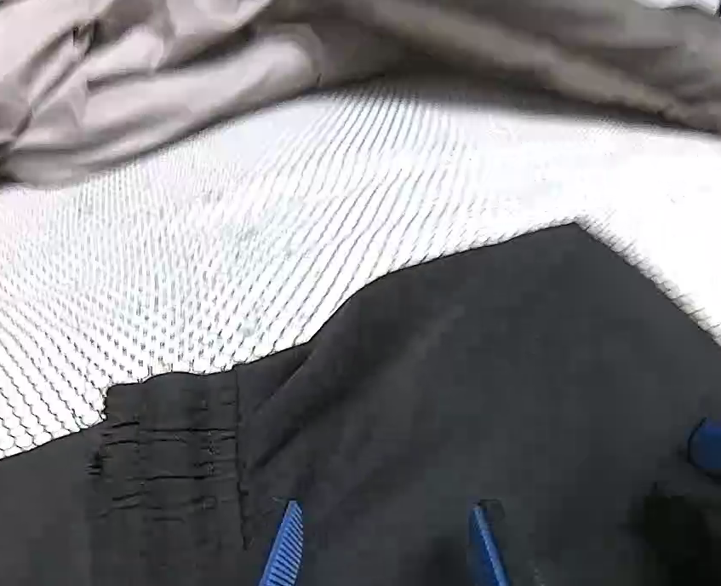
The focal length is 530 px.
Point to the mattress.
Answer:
[59, 268]

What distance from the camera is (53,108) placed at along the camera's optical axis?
405mm

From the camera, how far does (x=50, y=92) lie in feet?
1.319

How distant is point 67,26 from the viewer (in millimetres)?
405

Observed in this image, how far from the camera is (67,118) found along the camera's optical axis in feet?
1.342

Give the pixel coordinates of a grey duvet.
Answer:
[229,30]

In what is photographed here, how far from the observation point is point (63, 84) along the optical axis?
1.323ft

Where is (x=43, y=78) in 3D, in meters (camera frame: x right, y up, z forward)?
(-0.289, 0.212, 0.396)

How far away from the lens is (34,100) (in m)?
0.399

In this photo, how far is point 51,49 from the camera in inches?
15.67

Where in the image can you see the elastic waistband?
[165,439]

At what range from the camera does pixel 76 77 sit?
404 millimetres
